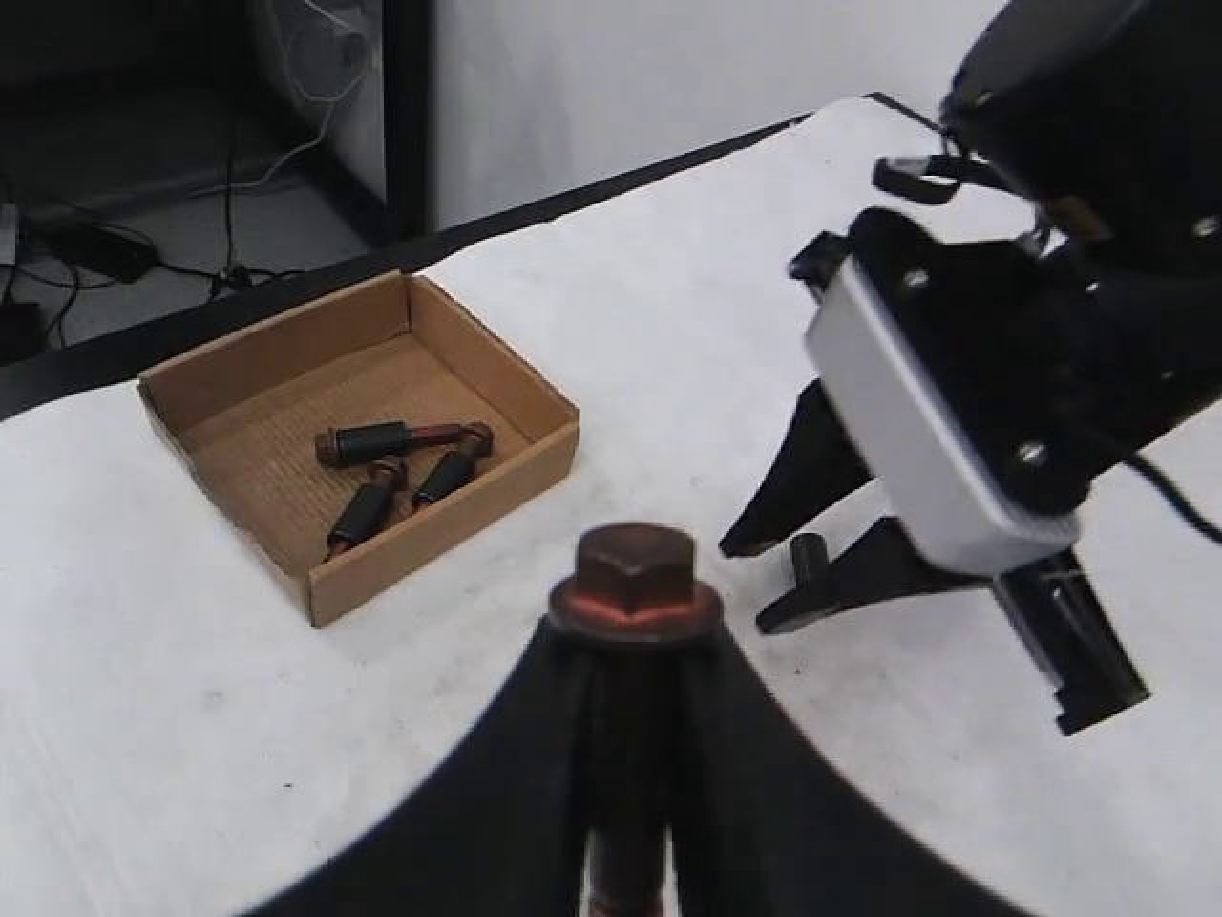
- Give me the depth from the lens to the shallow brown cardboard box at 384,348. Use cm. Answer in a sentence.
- The shallow brown cardboard box at 384,348 lies at roughly 54.8 cm from the camera.
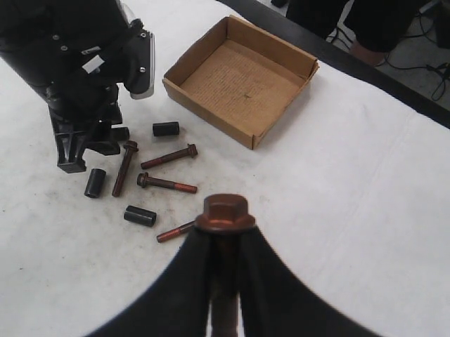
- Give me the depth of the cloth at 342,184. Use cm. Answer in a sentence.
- The cloth at 342,184 lies at roughly 43.8 cm from the camera.
